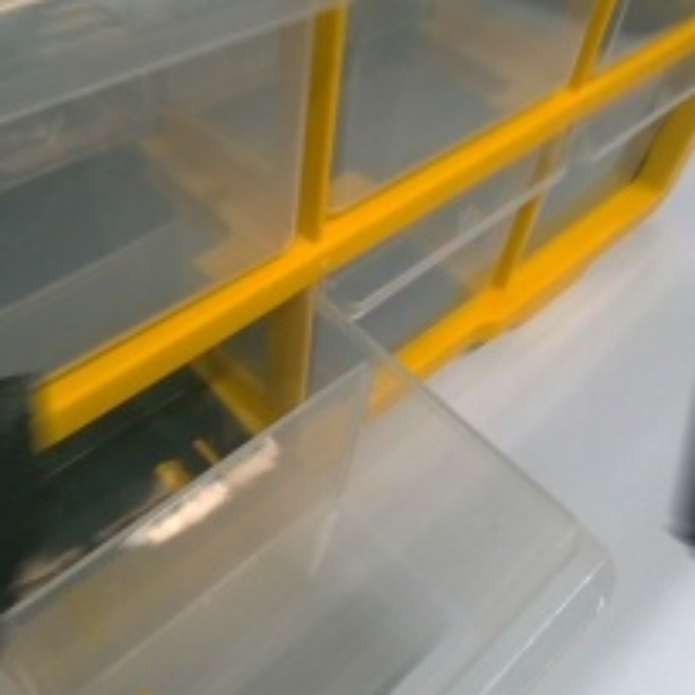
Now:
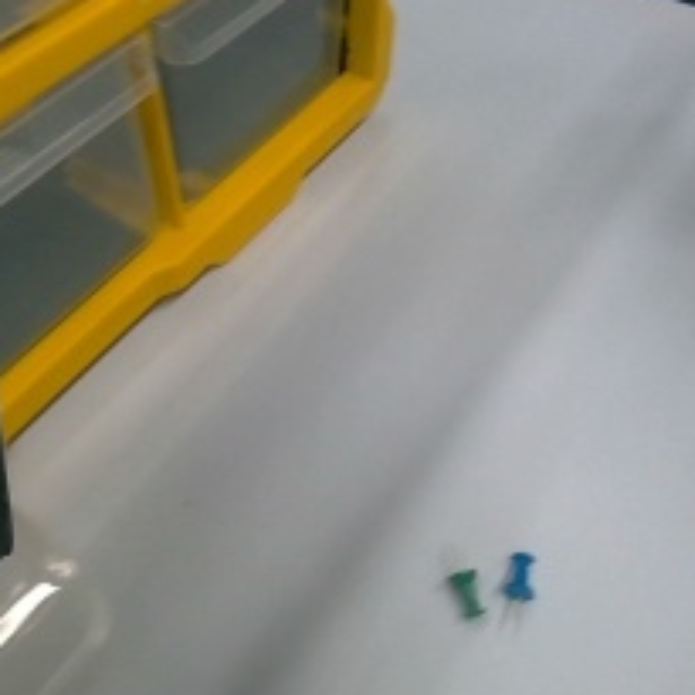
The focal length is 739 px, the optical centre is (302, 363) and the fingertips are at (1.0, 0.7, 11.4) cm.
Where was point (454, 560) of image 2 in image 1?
out of view
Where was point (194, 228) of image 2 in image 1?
[513, 292]
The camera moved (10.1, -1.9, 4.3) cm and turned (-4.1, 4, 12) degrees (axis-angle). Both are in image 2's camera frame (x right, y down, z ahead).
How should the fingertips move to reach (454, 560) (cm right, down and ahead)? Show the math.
In image 1: out of view, so can't triangulate
Depth ≈ 23.1 cm
Right of the camera = (x − centre x) × depth / focal length = (454 − 302) × 23.1 / 739 = 4.8 cm
Down from the camera = (y − centre y) × depth / focal length = (560 − 363) × 23.1 / 739 = 6.2 cm
Offset = (right, down, depth) − fingertips = (4.8, 6.2, 23.1) − (1.0, 0.7, 11.4) = (3.8, 5.5, 11.7) cm
Would the fingertips close on that exact spot? no
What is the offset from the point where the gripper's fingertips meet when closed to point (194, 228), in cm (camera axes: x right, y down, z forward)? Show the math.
In image 1: (513, 292)
Lens distortion: small
Corrected for the turn = (513, 292) rotated by (4.1, -4, -12) degrees = (436, 203)
Parallax in x = 436 − 194 = 242 px
Pixels from centre = 436 − 302 = 134 px
Depth = (focal length × move right − pixels from centre × move ahead) / parallax = (739 × 10.1 − 134 × 4.3) / 242 = (7463.9 − 576.2) / 242 = 6887.7 / 242 = 28.5 cm
Right of the camera = (x − centre x) × depth / focal length = (194 − 302) × 28.5 / 739 = -4.2 cm
Down from the camera = (y − centre y) × depth / focal length = (228 − 363) × 28.5 / 739 = -5.2 cm
Offset = (right, down, depth) − fingertips = (-4.2, -5.2, 28.5) − (1.0, 0.7, 11.4) = (-5.2, -5.9, 17.1) cm
Would the fingertips close on that exact spot? no
